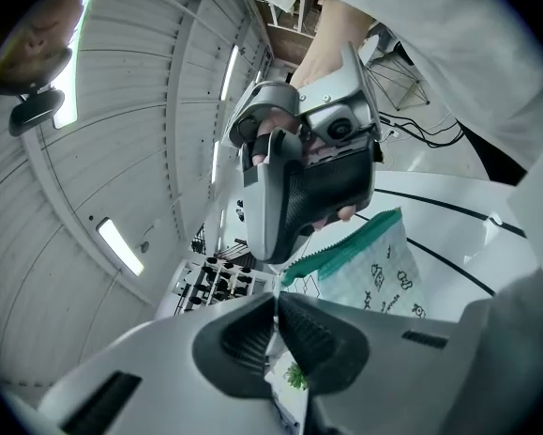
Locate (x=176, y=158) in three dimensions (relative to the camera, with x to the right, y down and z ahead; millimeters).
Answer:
(-1601, -1017, 2077)

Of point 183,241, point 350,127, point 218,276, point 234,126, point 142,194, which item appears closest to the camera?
point 350,127

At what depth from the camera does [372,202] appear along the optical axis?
302 mm

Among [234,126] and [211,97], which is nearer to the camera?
[234,126]

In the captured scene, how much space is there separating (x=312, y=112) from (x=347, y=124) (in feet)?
0.10

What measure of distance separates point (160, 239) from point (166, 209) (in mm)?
694

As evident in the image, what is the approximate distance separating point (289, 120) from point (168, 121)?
2556 millimetres

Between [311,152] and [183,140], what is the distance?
3060 mm

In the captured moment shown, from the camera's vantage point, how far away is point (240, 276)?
114.88 inches

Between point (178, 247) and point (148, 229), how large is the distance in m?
1.71

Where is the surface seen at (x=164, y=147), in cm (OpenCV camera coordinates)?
(-170.9, -114.7, 185.7)

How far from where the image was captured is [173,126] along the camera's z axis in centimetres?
171.6

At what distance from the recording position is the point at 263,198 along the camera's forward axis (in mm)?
115

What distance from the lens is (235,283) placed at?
281.2 centimetres

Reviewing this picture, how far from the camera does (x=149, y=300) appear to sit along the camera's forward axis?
2146mm

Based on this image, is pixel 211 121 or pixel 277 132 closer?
pixel 277 132

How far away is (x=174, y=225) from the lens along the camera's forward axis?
118.34 inches

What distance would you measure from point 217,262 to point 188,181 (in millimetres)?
1956

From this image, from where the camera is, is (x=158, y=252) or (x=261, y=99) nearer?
(x=261, y=99)

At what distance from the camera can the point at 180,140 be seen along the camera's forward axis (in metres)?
2.19

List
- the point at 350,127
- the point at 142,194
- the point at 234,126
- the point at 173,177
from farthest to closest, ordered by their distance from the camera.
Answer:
1. the point at 173,177
2. the point at 142,194
3. the point at 234,126
4. the point at 350,127

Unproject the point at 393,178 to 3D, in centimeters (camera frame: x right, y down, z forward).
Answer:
(27.0, -8.9, 25.5)

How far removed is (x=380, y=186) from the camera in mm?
291
